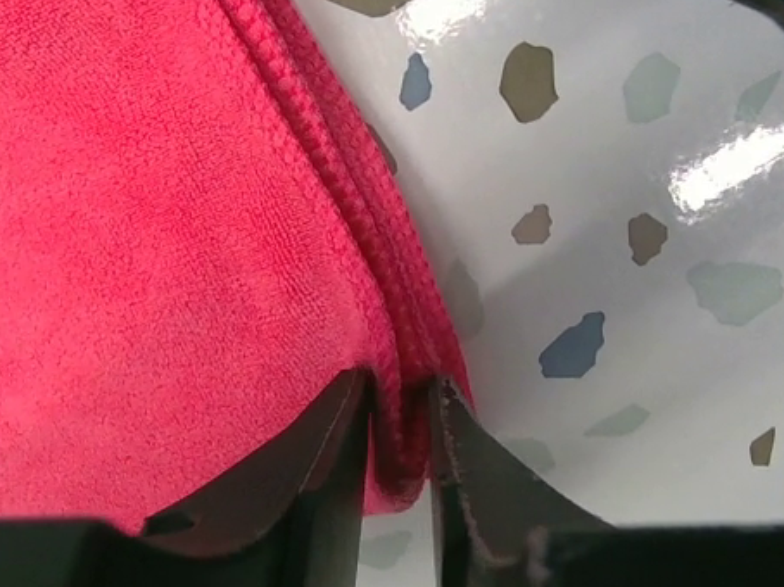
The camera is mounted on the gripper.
**Question:** How far does the hand need to go straight ahead to be even with the towel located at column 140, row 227? Measure in cm. Just the number.
**Answer:** 2.3

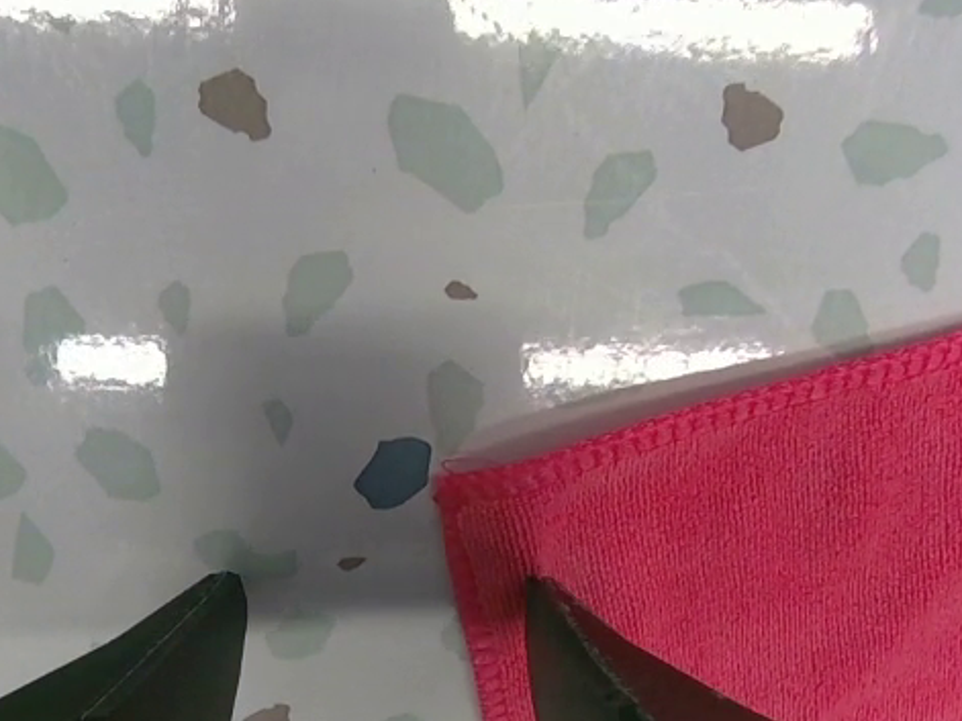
**Question:** How far does the hand need to go straight ahead to be even with the pink towel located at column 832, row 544? Measure in cm. Just the number.
**Answer:** 1.0

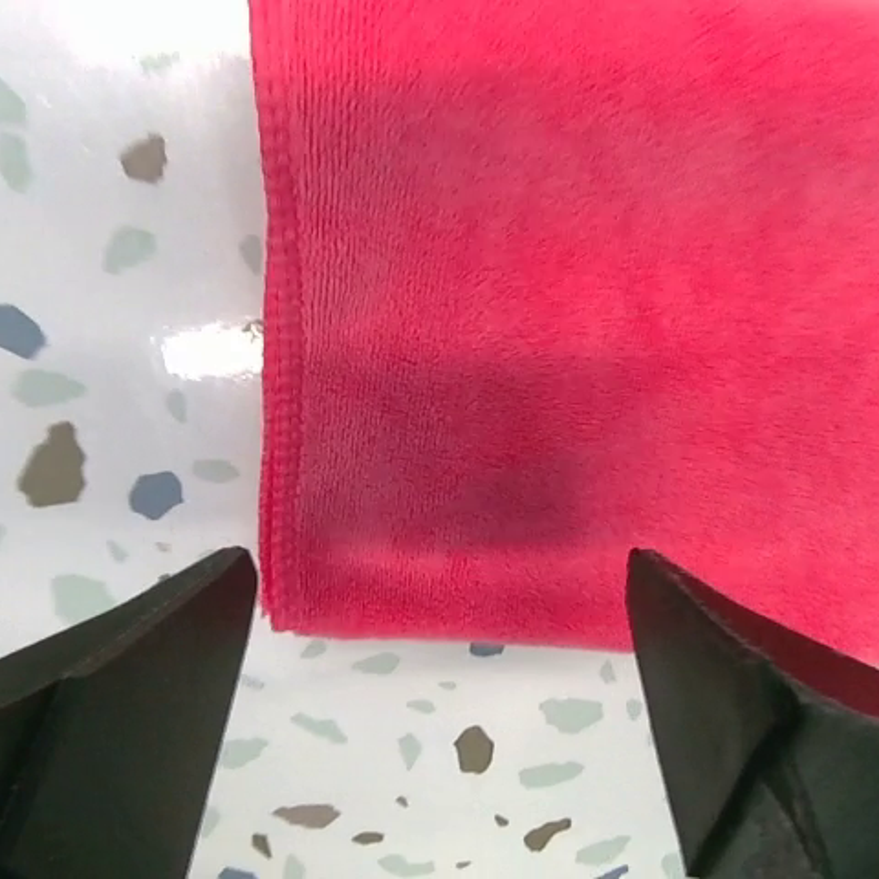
**Question:** How far does the hand need to go straight ahead to be even with the towel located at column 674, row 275? Measure in cm. Just the number.
**Answer:** 5.8

